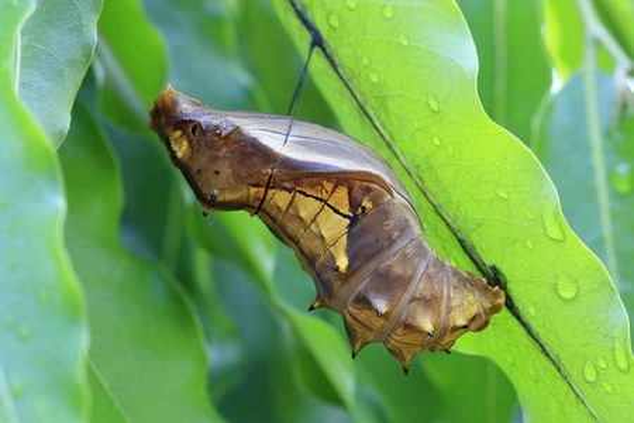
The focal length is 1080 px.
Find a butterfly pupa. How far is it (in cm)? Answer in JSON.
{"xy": [330, 222], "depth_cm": 8.0}
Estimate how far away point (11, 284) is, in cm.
6.2
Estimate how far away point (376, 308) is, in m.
0.079
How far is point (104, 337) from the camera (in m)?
0.089
